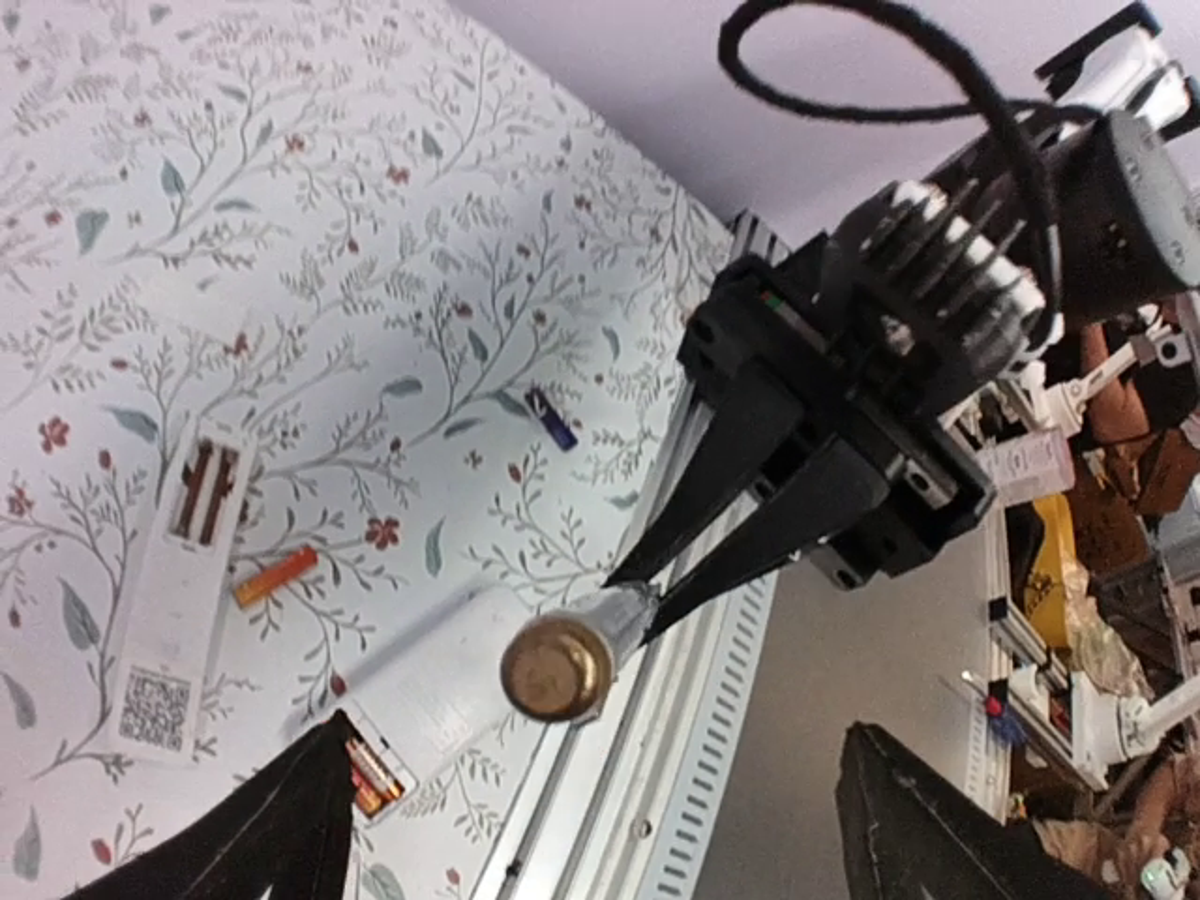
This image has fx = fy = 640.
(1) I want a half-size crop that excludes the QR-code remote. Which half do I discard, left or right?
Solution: Left.
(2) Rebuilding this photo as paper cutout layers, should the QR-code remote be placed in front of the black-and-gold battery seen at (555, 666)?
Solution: No.
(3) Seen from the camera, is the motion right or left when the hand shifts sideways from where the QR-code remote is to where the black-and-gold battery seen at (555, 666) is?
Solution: Right.
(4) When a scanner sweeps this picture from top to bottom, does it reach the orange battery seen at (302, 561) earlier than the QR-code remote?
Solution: Yes.
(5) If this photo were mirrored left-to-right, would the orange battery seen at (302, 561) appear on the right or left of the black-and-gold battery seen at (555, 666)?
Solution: Right.
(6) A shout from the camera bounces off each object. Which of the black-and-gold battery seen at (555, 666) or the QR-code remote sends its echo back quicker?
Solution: The black-and-gold battery.
